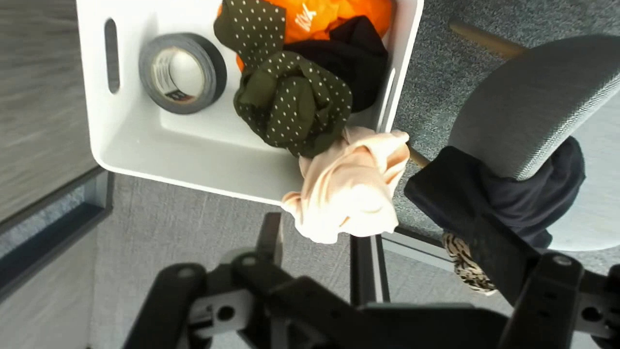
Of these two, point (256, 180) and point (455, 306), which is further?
point (256, 180)

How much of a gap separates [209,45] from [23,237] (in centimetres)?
117.0

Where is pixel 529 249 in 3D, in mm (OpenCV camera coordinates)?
(78, 26, 127)

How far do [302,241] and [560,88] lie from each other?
1251 millimetres

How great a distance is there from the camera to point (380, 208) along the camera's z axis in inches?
17.49

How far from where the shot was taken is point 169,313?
8.9cm

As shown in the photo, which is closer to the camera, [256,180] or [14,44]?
[256,180]

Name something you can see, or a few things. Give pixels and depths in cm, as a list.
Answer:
- black garment [528, 198]: 45.1 cm
- olive dotted cloth [295, 102]: 48.3 cm
- black cloth [358, 63]: 46.7 cm

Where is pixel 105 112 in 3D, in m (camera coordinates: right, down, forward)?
(-0.276, -0.085, 0.476)

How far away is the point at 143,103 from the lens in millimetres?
563

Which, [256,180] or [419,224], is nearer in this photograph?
[256,180]

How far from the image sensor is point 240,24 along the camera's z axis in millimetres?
513

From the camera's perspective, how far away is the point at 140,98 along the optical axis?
0.55 metres

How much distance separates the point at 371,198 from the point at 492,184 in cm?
18.4

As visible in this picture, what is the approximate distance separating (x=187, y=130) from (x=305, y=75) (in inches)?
10.17

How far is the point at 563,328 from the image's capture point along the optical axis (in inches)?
3.12

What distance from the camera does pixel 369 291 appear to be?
1.03 metres

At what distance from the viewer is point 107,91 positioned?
473 millimetres
